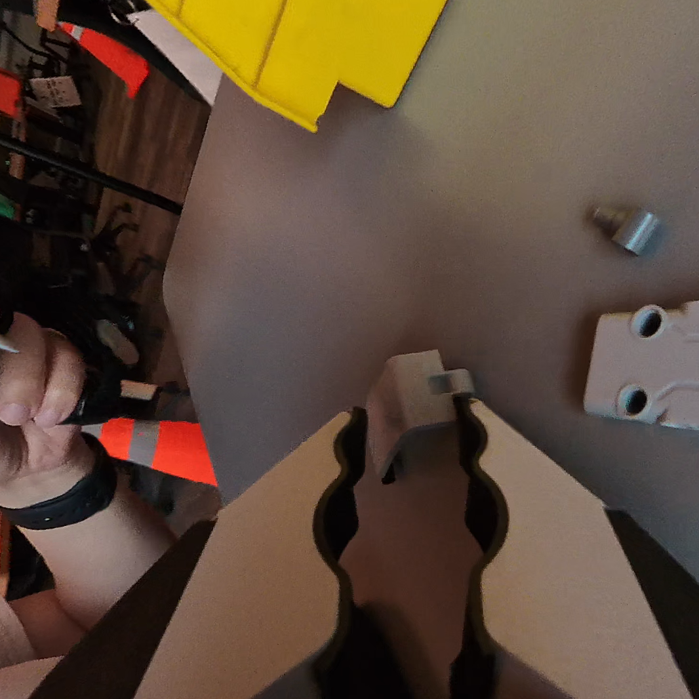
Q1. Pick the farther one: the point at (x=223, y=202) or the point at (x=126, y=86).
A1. point at (x=126, y=86)

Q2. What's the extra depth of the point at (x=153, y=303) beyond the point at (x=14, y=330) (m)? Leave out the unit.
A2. 3.315

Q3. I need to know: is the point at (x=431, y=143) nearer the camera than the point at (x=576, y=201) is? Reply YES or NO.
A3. NO

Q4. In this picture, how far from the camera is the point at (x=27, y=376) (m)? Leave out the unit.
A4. 0.254

